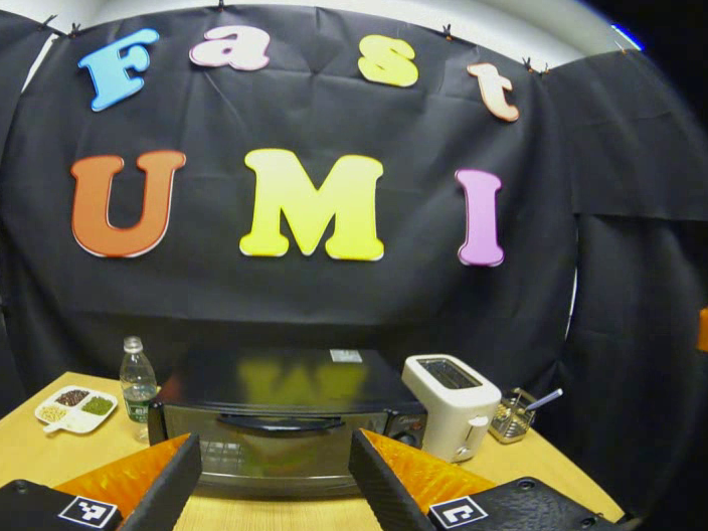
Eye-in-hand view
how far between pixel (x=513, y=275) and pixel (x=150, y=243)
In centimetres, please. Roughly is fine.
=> Roughly 92cm in a straight line.
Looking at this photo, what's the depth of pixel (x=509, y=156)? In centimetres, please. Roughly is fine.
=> The depth is 80cm.
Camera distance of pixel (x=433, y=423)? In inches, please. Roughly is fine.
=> Somewhere near 16in.
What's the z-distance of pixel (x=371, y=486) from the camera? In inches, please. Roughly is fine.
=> The camera is 4in from pixel (x=371, y=486).
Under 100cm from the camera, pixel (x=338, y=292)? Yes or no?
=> yes
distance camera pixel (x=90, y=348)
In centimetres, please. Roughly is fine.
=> 55cm from the camera.
